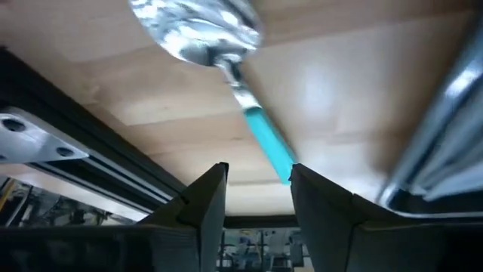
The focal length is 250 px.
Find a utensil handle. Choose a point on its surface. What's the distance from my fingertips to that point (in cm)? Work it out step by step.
Where the fingertips would meet: at (263, 177), depth ≈ 10.9 cm
Utensil handle: at (279, 153), depth ≈ 17.4 cm
Ahead = object depth - fingertip depth = 17.4 - 10.9 = 6.5 cm
Right of the fingertips ≈ 1.8 cm
Down from the fingertips ≈ -0.6 cm
Distance = √(ahead² + right² + down²) = √(6.5² + 1.8² + (-0.6)²) = 6.8 cm
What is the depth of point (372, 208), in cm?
6.4
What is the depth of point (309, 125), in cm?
16.0
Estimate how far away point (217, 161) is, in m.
0.21
